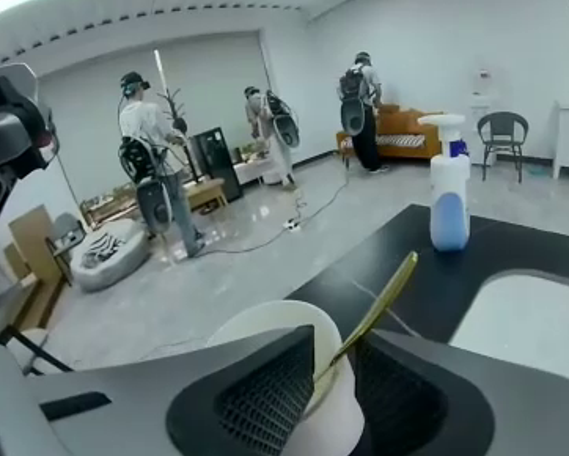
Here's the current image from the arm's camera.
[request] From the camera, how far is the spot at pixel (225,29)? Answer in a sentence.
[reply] The estimated depth of the spot at pixel (225,29) from the camera is 9.3 ft.
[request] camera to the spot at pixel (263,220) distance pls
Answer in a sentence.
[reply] The z-distance from the camera to the spot at pixel (263,220) is 7.7 ft.
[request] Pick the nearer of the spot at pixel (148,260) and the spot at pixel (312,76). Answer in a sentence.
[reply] Between the spot at pixel (148,260) and the spot at pixel (312,76), the lens is nearest to the spot at pixel (148,260).
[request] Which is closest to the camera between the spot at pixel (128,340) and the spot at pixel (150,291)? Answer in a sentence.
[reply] Comparing the spot at pixel (128,340) and the spot at pixel (150,291), the smaller distance from the camera belongs to the spot at pixel (128,340).
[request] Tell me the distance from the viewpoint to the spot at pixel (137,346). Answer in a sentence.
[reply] Measured from the camera, the spot at pixel (137,346) is 4.3 ft away.
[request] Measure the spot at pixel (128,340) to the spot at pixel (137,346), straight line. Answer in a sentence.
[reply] The distance of the spot at pixel (128,340) from the spot at pixel (137,346) is about 0.4 ft.
